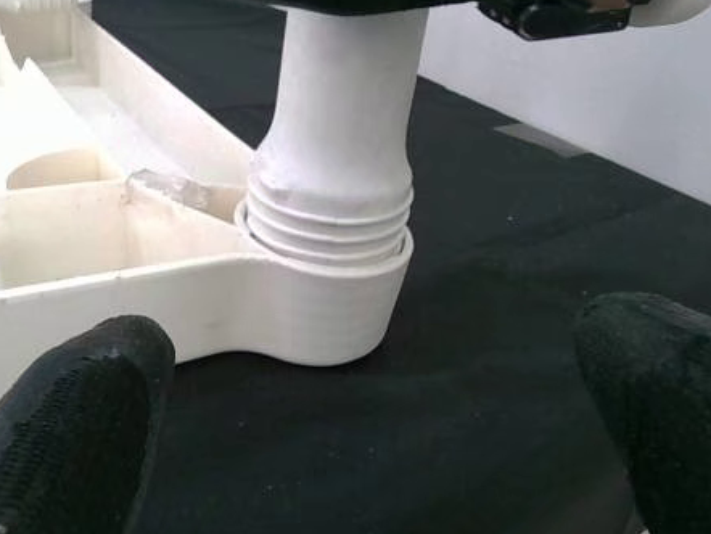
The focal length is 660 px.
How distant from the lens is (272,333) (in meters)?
0.202

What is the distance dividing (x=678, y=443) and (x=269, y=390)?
144 mm

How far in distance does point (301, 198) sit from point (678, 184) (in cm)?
36.1

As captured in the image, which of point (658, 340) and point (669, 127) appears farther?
point (669, 127)

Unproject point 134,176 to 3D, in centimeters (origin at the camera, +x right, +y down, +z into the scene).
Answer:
(-7.0, -2.9, 20.8)

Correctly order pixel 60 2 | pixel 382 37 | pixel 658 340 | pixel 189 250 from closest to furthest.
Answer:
pixel 658 340
pixel 382 37
pixel 189 250
pixel 60 2

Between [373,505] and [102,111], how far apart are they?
0.287 meters

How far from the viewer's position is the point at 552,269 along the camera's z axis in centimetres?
31.5

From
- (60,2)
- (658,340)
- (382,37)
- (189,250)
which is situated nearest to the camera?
(658,340)

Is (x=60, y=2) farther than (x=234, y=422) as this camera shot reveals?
Yes

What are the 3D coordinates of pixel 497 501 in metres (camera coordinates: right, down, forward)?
(0.042, 0.069, 0.194)

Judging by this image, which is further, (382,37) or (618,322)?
(382,37)

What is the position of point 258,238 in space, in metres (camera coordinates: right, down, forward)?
(-0.028, -0.008, 0.190)

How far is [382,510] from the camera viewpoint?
178 millimetres

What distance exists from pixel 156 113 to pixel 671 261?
280mm

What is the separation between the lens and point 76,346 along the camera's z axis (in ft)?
0.275

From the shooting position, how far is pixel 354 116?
174mm

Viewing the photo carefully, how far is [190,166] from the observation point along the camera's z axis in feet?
1.004

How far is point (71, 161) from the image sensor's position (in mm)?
217

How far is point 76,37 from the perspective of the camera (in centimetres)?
41.4

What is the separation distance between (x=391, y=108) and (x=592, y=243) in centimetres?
21.1

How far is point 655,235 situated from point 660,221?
2.3 cm

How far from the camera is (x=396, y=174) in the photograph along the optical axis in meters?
0.190
